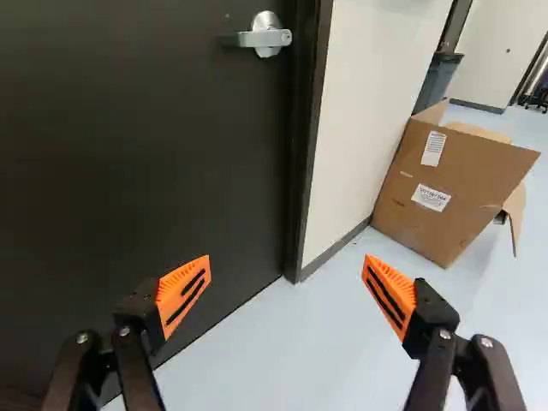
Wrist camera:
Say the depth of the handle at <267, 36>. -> 37.3 cm.
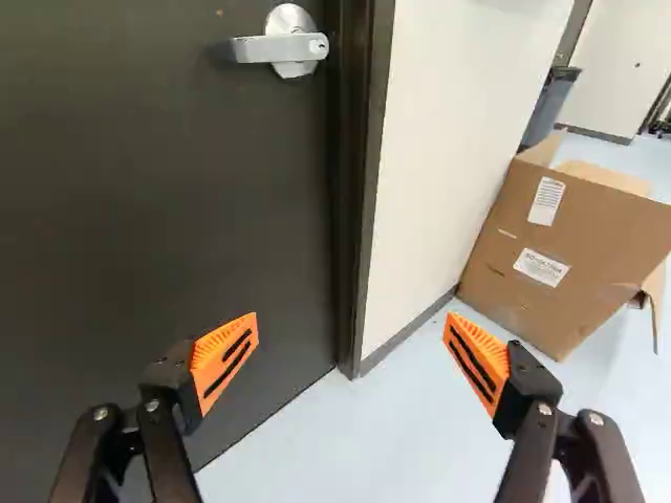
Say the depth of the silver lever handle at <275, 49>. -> 27.4 cm.
